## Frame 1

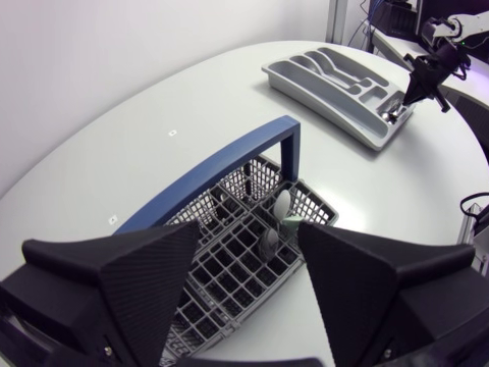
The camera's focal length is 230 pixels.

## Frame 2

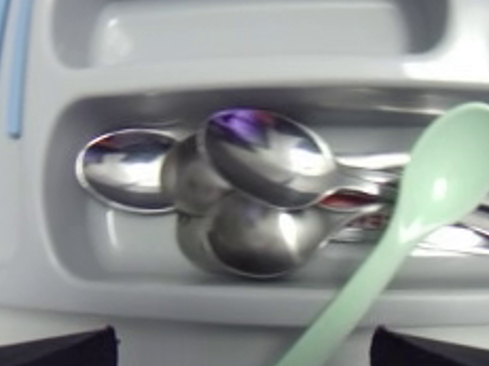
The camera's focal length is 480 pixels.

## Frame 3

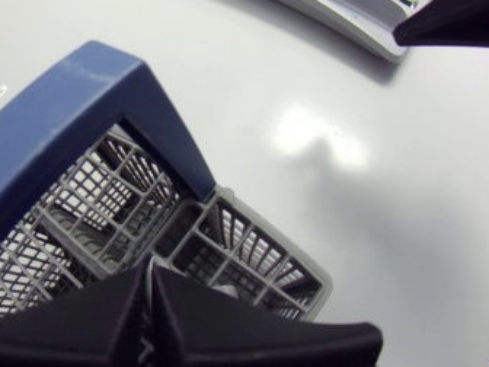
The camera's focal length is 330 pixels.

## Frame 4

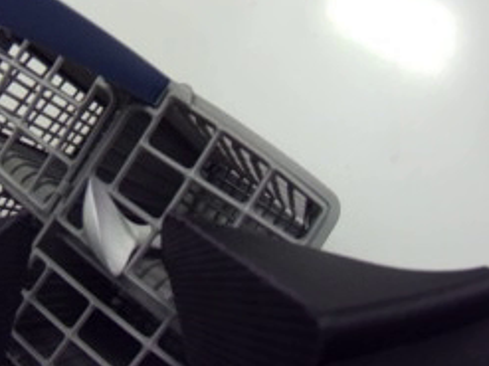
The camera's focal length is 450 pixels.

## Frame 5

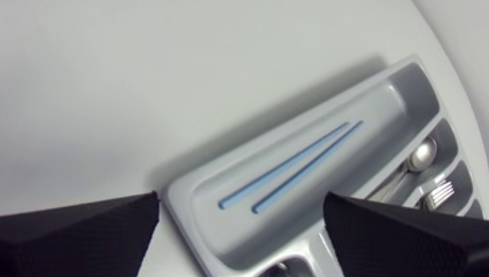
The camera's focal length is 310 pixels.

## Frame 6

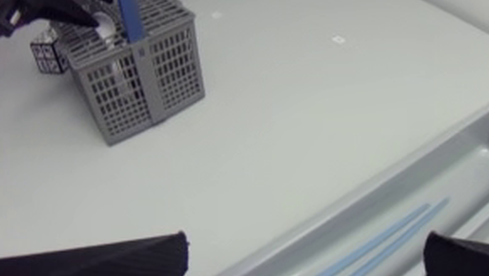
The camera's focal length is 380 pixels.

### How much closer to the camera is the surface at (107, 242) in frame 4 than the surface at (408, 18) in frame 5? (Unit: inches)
15.0 inches

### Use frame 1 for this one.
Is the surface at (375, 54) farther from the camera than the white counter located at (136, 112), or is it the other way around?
the surface at (375, 54)

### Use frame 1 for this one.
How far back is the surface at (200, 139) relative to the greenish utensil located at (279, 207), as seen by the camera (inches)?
10.3 inches

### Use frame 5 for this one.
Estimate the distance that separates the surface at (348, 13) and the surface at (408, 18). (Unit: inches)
7.6 inches

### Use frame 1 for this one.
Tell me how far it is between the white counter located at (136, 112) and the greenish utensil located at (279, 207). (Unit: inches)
20.6 inches

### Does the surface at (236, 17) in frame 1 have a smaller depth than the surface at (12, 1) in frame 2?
no

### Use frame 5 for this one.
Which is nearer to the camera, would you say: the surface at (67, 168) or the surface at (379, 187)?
the surface at (67, 168)

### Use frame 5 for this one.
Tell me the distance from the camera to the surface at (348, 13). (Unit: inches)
16.1 inches

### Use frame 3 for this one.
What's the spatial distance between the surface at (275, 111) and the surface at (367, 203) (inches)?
4.4 inches

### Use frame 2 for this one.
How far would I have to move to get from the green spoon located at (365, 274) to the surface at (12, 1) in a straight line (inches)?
7.7 inches

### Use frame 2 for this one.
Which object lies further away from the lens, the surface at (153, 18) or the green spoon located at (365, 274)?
the surface at (153, 18)

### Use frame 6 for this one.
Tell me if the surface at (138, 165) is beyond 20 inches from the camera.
no

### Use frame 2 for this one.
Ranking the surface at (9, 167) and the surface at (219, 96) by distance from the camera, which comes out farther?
the surface at (9, 167)

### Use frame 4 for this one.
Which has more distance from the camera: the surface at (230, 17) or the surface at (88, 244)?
the surface at (230, 17)

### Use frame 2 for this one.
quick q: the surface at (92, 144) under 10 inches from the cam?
yes

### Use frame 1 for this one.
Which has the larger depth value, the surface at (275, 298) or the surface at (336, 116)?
the surface at (336, 116)

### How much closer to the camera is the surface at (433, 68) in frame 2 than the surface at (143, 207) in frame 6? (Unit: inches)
9.9 inches

